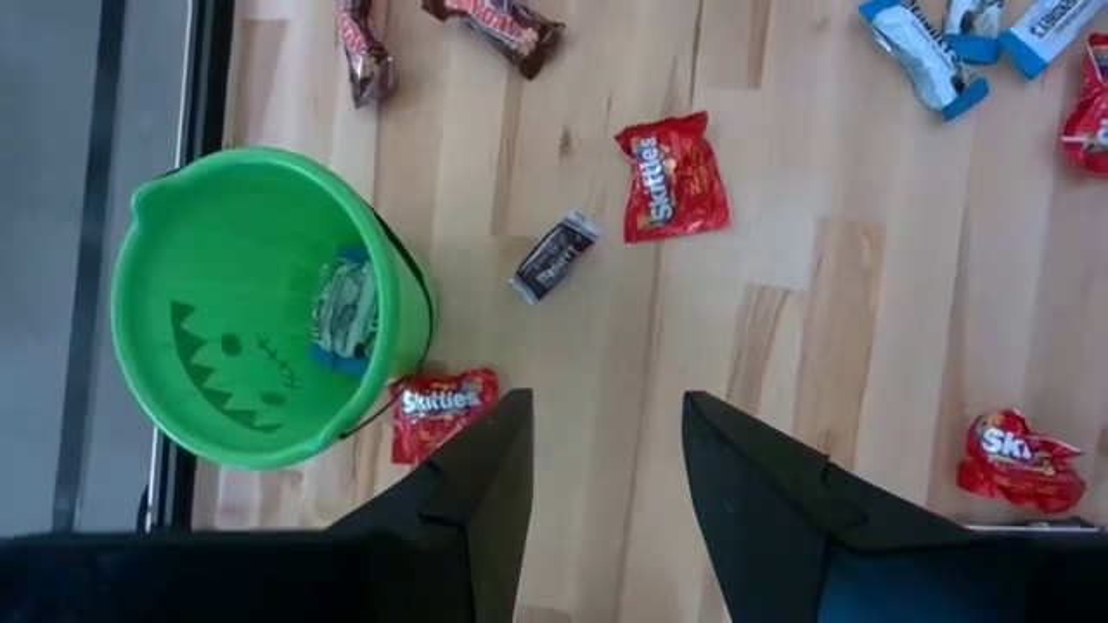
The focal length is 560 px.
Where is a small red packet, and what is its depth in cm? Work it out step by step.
Location: (679, 196)
Edge pixels: (656, 121), (679, 235)
Size in pixels = sqrt((679 - 656)^2 + (235 - 121)^2) = 116 px
True size: about 7.6 cm
Depth = focal length * true size / size in pixels = 560 * 7.6 / 116 = 36.7 cm
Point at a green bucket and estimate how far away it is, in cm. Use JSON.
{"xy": [248, 218], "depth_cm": 34.3}
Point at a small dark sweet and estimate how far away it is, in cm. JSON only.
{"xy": [525, 35], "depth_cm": 37.7}
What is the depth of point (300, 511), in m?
0.435
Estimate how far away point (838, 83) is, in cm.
36.0
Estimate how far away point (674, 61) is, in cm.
37.8
